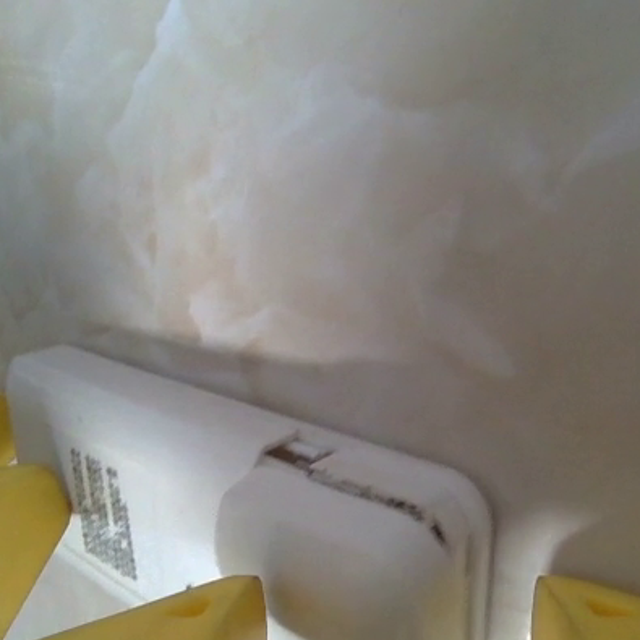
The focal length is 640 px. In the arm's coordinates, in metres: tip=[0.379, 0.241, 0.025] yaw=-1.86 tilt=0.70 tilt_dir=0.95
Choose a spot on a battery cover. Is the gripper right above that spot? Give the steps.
Battery cover: pixel (331, 546)
Where the gripper would land: (399, 607)
Offset right in the picture ≈ -0.007 m
Offset up in the picture ≈ 0.009 m
Picture right, in the arm's axes = (cos(yaw), sin(yaw)) = (cos(-1.86), sin(-1.86)) = (-0.285, -0.958)
Picture up, in the arm's axes = (-sin(yaw), cos(yaw)) = (0.958, -0.285)
Move = offset right × picture right + offset up × picture up = -0.007 × (-0.285, -0.958) + 0.009 × (0.958, -0.285) = (0.011, 0.004) m
Goal = tip + move = (0.379, 0.241) + (0.011, 0.004) = (0.390, 0.245) m
Length of the move = √(0.011² + 0.004²) = 0.012 m
Lined up (within 0.02 m)? 0.012 < 0.02, so yes
